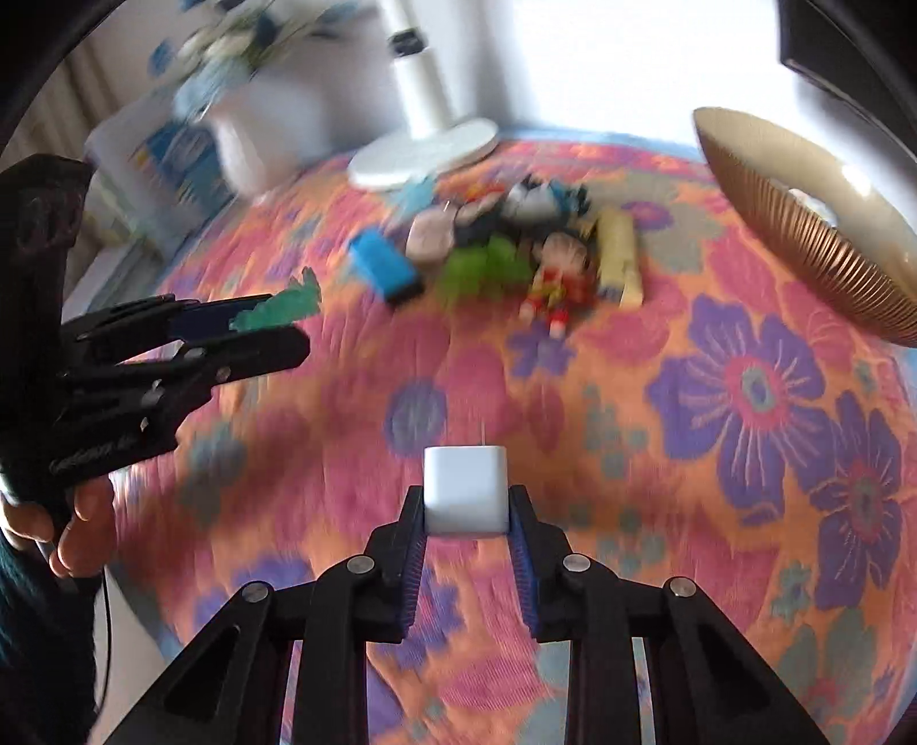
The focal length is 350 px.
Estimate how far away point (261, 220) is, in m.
0.305
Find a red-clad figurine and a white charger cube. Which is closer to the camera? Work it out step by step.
Red-clad figurine: at (561, 288), depth ≈ 15.1 cm
White charger cube: at (466, 487), depth ≈ 10.3 cm
Comparison: 10.3 < 15.1
Closer to the camera: white charger cube
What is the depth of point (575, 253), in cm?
15.3
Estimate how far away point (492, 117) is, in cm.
32.9
